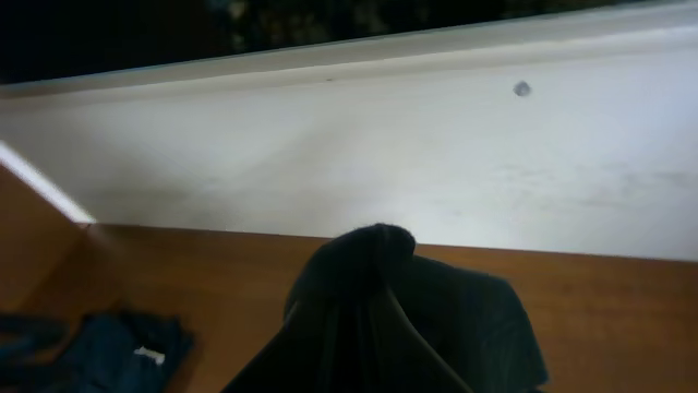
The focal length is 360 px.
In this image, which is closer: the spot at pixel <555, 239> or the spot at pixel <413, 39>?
The spot at pixel <413, 39> is nearer the lens.
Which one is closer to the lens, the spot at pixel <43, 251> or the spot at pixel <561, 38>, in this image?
I'd say the spot at pixel <561, 38>.
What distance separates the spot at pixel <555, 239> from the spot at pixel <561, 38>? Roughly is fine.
Roughly 36 cm.
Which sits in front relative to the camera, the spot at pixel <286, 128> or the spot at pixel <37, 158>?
the spot at pixel <286, 128>
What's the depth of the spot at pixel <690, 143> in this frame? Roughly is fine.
Roughly 42 cm.
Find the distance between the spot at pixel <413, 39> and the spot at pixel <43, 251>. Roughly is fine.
That's roughly 100 cm.
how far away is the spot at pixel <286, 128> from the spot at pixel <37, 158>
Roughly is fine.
That's roughly 64 cm.
